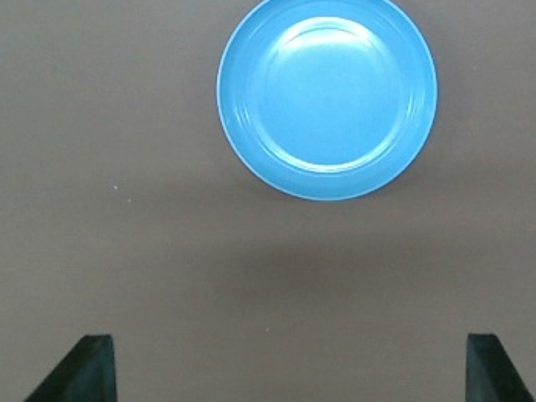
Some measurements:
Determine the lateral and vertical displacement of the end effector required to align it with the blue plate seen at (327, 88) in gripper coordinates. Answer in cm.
Right: 0.7 centimeters and up: 5.9 centimeters.
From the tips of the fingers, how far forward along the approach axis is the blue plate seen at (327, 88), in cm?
39.4 centimeters.
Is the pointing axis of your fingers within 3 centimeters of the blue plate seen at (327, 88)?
No.
